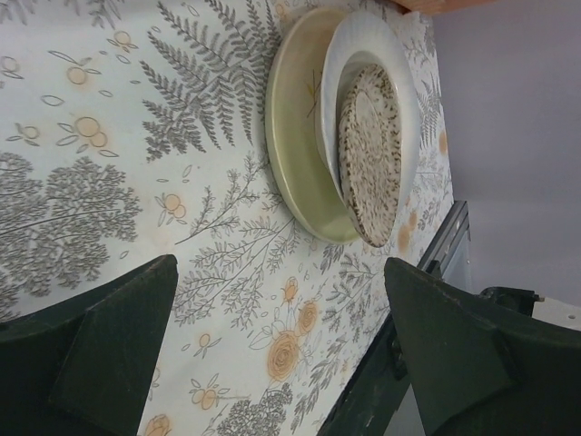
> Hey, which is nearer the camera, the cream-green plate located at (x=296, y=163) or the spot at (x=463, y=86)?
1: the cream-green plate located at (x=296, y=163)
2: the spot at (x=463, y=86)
1: the cream-green plate located at (x=296, y=163)
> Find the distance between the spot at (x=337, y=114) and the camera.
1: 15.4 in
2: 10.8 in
2: 10.8 in
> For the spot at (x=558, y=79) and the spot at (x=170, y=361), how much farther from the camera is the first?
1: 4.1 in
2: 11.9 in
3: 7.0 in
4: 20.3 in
2: 11.9 in
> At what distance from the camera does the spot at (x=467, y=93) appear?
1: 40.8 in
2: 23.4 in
2: 23.4 in
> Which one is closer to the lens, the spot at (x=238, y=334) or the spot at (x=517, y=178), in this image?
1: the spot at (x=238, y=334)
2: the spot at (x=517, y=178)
1: the spot at (x=238, y=334)
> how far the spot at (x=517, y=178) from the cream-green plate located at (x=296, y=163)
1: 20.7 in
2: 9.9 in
1: 20.7 in
